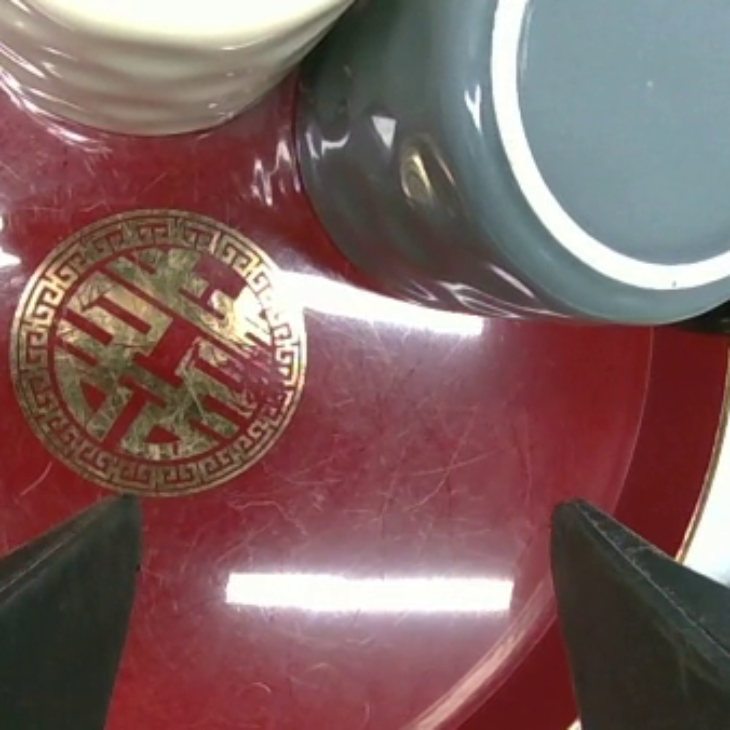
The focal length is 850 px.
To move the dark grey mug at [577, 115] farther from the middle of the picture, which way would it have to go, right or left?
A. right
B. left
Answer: A
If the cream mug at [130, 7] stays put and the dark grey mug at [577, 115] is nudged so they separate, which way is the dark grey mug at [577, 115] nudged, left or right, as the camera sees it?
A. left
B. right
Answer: B
